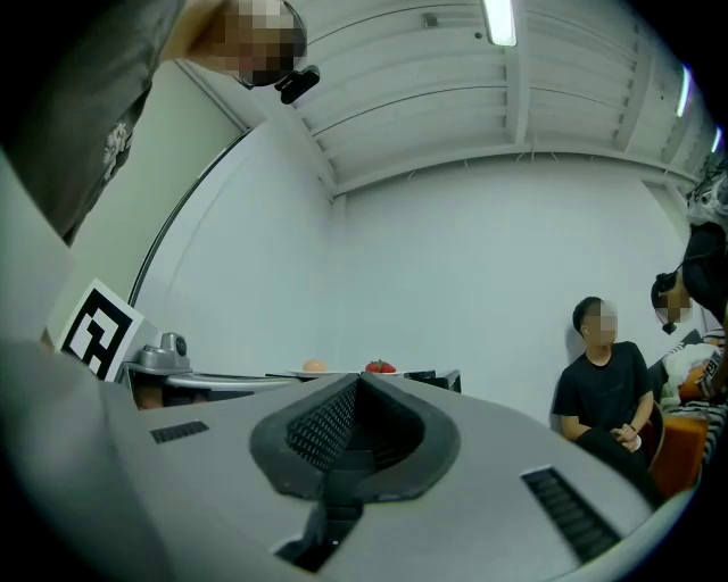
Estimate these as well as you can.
Compute the depth of the spot at (342, 185) in camera coordinates. Answer in mm. A rough figure will do. Answer in a sentence.
Answer: The spot at (342, 185) has a depth from the camera of 1578 mm.
What's the distance to the spot at (356, 267) from the camera position? Answer in mm. A rough figure will do. Answer in a sentence.
Answer: The distance from the camera to the spot at (356, 267) is 1338 mm.
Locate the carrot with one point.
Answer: I can't see the carrot here.
